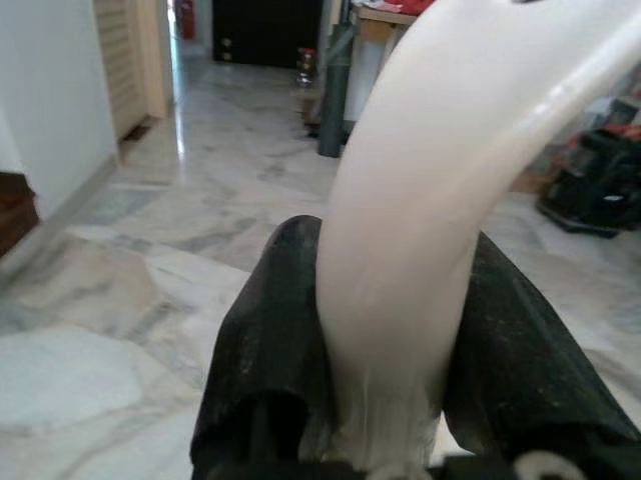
(1) I'm checking: the spot at (136, 374) further than 50 centimeters from the camera?
Solution: yes
(2) please estimate depth for the spot at (459, 350)
Measure in cm.
Solution: 6
(3) How far from the camera would you say the spot at (413, 412) is? Measure in cm.
Solution: 6
(4) Tell me how far into the scene the spot at (22, 349) sits, measured from the camera. Measure in cm.
Solution: 89
(5) Estimate how far the spot at (70, 319) lies from the spot at (116, 458) in the physical scene. Measure in cm.
Solution: 38
(6) In this picture, how far from the camera is the spot at (70, 319)? Measure in cm.
Solution: 98
(7) closest to cam between the spot at (116, 458) and the spot at (60, 316)?
Solution: spot at (116, 458)
